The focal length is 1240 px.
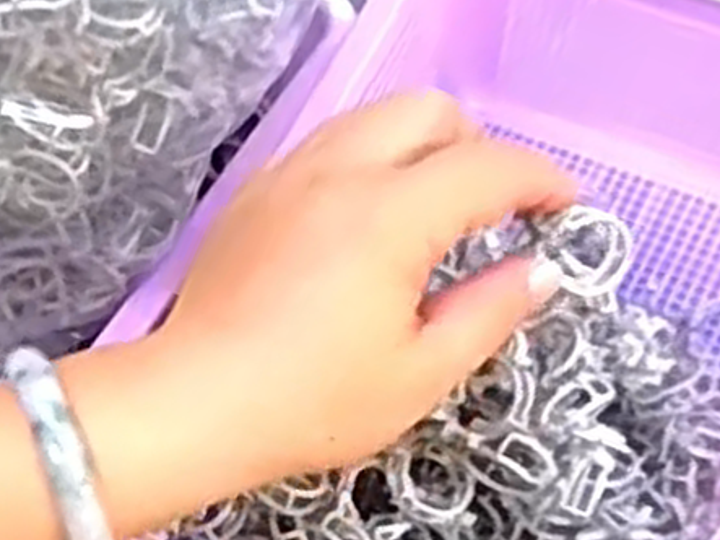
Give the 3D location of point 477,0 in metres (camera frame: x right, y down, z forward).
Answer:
(0.038, -0.095, 0.478)

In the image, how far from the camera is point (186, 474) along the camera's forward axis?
1.006 ft

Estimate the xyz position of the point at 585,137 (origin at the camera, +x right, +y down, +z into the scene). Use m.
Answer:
(0.078, -0.048, 0.500)

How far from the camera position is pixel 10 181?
355 mm

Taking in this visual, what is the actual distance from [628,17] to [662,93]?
3.1cm

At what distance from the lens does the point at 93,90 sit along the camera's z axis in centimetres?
33.7

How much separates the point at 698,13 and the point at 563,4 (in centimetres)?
4.3

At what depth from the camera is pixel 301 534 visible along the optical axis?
1.274 ft

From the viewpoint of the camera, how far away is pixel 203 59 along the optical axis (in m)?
0.37

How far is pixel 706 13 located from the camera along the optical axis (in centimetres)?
46.1

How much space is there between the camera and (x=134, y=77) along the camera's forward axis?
35.4 centimetres

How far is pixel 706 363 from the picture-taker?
17.99 inches

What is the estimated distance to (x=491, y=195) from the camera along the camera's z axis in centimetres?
33.2

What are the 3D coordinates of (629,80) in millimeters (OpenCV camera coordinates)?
(90, -65, 484)
